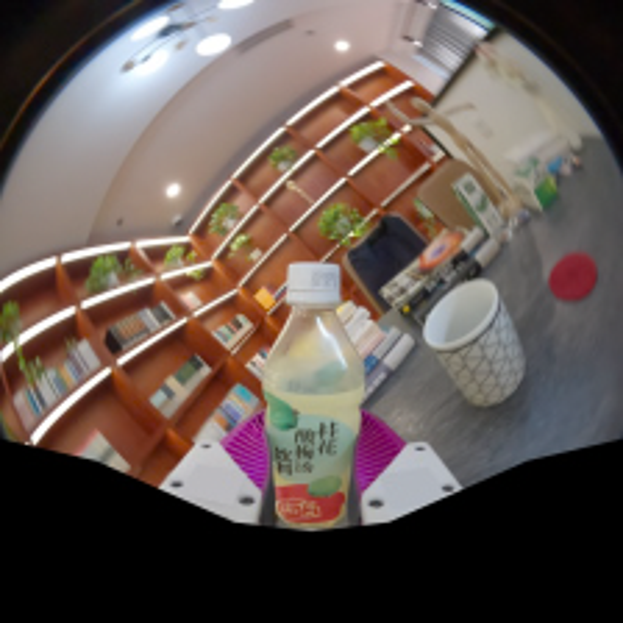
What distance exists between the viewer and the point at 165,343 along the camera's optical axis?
5.469 feet

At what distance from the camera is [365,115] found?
6.262 ft

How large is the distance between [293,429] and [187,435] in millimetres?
1631

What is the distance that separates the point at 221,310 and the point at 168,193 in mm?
1385

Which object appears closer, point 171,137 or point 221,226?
point 171,137

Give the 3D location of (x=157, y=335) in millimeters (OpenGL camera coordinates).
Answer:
(-1033, -166, -1366)

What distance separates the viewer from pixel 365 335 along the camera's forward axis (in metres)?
0.401

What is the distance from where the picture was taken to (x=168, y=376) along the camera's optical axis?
4.918 feet

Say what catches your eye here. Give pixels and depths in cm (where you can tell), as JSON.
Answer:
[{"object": "clear plastic bottle", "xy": [315, 390]}, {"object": "white ribbed cup", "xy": [474, 346], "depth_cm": 14.7}, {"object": "dark chair", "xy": [407, 260]}]

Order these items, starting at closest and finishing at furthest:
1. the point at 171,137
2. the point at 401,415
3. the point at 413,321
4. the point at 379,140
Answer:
the point at 401,415
the point at 413,321
the point at 171,137
the point at 379,140

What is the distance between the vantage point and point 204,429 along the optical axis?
4.278 ft

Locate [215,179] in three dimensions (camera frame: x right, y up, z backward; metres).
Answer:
(-1.081, 1.449, -2.253)

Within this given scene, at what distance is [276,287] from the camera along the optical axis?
2720 mm

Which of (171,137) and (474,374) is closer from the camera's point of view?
(474,374)

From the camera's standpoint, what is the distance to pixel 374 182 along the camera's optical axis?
2181 mm

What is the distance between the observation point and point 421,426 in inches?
8.91

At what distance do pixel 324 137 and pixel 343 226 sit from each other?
1005mm

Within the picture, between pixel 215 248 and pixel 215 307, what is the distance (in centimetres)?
72.1
